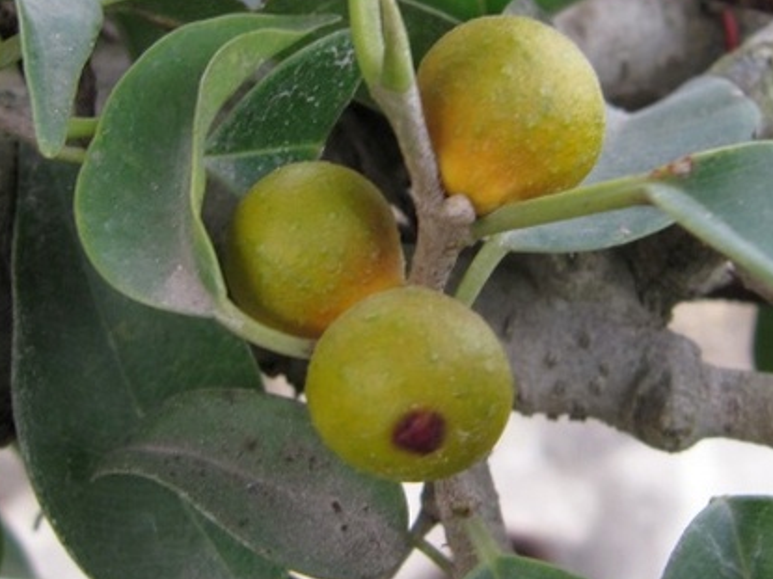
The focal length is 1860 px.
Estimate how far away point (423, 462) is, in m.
0.154
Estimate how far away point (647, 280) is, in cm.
21.4
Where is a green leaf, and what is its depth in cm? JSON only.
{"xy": [103, 410], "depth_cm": 19.4}
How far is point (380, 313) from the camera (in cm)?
15.4
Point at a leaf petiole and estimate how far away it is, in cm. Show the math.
Pixel: (569, 205)
Edge pixels: (472, 229), (667, 172)
Size in pixels = sqrt((667 - 472)**2 + (229 - 172)**2) = 203 px
Actual size ~ 1.7 cm
Depth = focal length * actual size / size in pixels = 1860 * 1.7 / 203 = 15.6 cm
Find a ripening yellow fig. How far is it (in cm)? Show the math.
Pixel: (410, 386)
Edge pixels: (308, 378), (511, 393)
Size in pixels = sqrt((511 - 308)**2 + (393 - 378)**2) = 204 px
Actual size ~ 1.7 cm
Depth = focal length * actual size / size in pixels = 1860 * 1.7 / 204 = 15.5 cm
